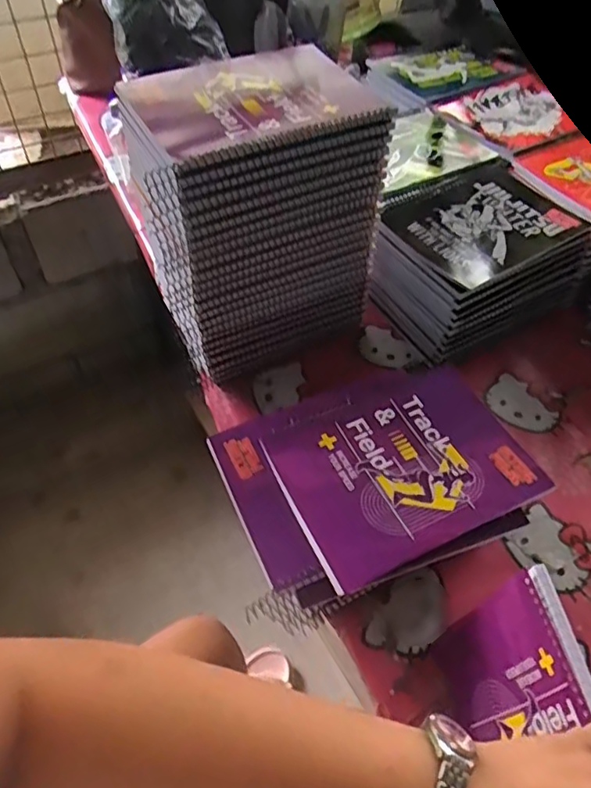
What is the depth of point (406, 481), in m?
0.481
